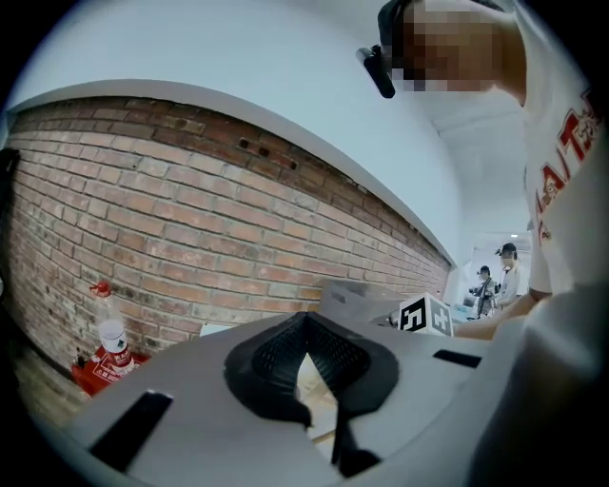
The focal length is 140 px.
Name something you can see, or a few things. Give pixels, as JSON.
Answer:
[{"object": "water bottle", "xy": [109, 333]}]

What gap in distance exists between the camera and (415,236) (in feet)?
3.270

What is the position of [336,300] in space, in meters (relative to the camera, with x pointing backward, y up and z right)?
(-0.476, -0.199, 0.112)

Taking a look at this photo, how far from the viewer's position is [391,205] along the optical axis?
2.342ft

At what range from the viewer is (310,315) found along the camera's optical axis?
0.333 ft

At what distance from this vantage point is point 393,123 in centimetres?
58.3

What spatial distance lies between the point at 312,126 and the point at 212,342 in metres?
0.532

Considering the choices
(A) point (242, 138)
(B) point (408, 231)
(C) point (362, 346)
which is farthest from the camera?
(B) point (408, 231)

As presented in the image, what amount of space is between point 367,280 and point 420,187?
2.188ft

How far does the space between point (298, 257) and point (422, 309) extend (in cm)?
43.1

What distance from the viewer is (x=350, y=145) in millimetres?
448

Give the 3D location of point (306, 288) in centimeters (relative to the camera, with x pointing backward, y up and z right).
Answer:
(-57.1, -18.6, 1.1)

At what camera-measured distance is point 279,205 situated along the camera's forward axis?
0.499 meters

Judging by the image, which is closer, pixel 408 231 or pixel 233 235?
pixel 233 235

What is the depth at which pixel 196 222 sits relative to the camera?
1.250 feet

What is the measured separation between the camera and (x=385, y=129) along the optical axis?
547mm

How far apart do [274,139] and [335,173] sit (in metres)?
0.293

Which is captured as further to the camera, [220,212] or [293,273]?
[293,273]
